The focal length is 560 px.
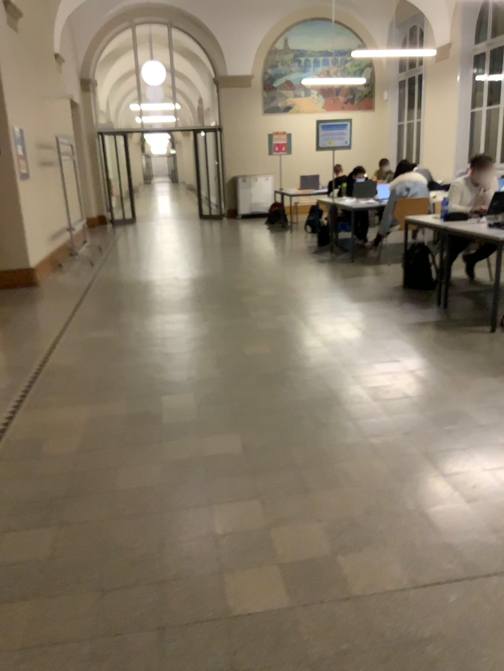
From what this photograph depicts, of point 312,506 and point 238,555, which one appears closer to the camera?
point 238,555

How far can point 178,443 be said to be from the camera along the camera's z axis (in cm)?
280

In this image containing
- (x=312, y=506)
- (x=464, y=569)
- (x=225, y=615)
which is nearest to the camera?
(x=225, y=615)

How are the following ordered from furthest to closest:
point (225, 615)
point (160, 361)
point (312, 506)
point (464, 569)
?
point (160, 361) → point (312, 506) → point (464, 569) → point (225, 615)

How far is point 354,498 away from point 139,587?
932mm

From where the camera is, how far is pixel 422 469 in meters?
2.51

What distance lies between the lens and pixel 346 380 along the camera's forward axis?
354 cm

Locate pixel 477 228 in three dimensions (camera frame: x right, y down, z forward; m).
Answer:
(1.94, -0.86, 4.80)

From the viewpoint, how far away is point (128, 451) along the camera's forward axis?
2725 millimetres

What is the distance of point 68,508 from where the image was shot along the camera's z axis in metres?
2.28

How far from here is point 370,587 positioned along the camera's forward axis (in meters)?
1.82

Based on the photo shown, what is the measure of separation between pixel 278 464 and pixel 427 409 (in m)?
1.02

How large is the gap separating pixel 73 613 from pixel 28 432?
1384mm

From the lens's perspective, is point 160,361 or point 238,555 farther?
point 160,361

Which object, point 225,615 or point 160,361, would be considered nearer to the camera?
point 225,615

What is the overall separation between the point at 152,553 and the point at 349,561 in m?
0.69

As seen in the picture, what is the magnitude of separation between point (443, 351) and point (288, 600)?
2650 millimetres

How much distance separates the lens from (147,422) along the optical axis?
3023 millimetres

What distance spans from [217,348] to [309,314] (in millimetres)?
1106

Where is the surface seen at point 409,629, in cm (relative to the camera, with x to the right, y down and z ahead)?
(47, 89, 165)

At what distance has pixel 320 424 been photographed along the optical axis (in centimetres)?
296

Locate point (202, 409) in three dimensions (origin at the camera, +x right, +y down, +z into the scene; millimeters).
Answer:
(-276, 457, 3180)

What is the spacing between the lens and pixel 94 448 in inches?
108
